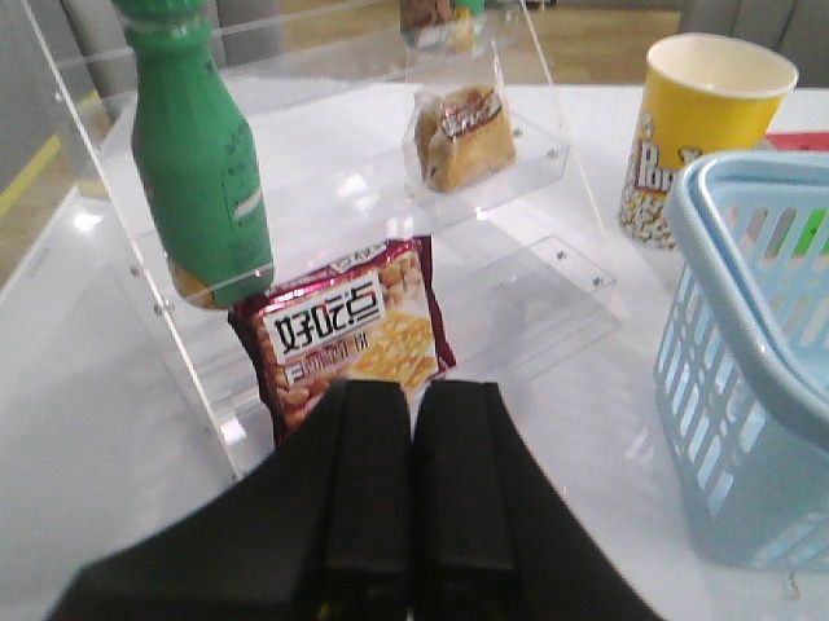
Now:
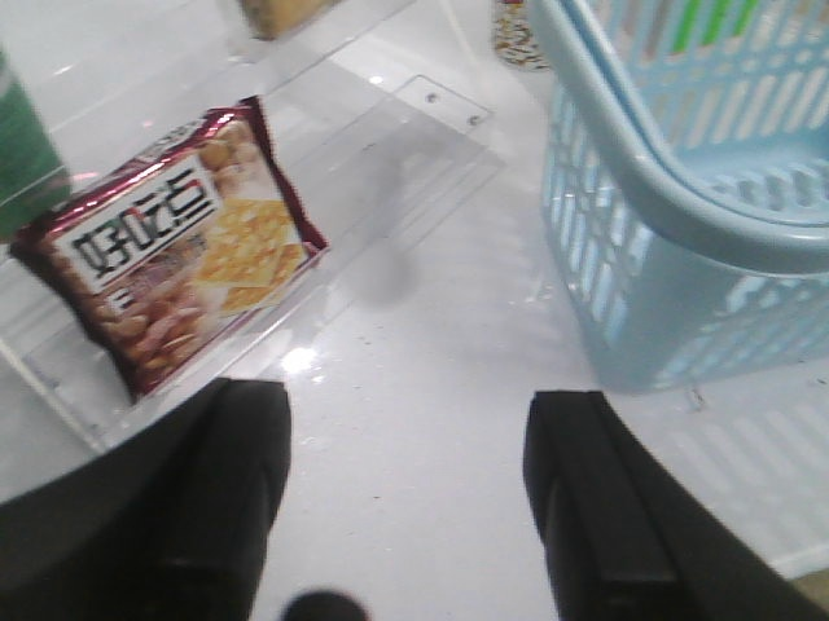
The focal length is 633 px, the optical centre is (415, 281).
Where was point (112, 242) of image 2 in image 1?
[302, 327]
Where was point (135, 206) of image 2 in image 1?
[325, 303]
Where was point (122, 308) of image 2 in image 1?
[294, 380]
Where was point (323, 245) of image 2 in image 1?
[453, 362]
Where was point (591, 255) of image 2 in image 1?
[702, 425]
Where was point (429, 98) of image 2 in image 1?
[559, 256]
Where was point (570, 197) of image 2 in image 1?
[687, 368]
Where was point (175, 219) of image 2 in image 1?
[350, 318]
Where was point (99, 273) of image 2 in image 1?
[286, 349]
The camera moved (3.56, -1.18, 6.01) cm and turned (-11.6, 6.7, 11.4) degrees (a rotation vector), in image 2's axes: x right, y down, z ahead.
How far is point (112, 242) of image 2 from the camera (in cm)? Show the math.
In image 1: (302, 327)
Lens distortion: small
Corrected for the turn = (302, 327) rotated by (11.6, -6.7, -11.4) degrees = (222, 228)
Shift in x = 222 - 112 = 110 px
Pixels from centre = 222 - 415 = -193 px
Depth = (focal length * move right - pixels from centre * move ahead) / shift = (633 * 3.56 - (-193) * 6.01) / 110 = (2253.48 - (-1159.93)) / 110 = 3413.41 / 110 = 31.0 cm
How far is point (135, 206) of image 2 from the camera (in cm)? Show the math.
In image 1: (325, 303)
Lens distortion: small
Corrected for the turn = (325, 303) rotated by (11.6, -6.7, -11.4) degrees = (240, 199)
Shift in x = 240 - 135 = 105 px
Pixels from centre = 240 - 415 = -175 px
Depth = (focal length * move right - pixels from centre * move ahead) / shift = (633 * 3.56 - (-175) * 6.01) / 105 = (2253.48 - (-1051.75)) / 105 = 3305.23 / 105 = 31.5 cm
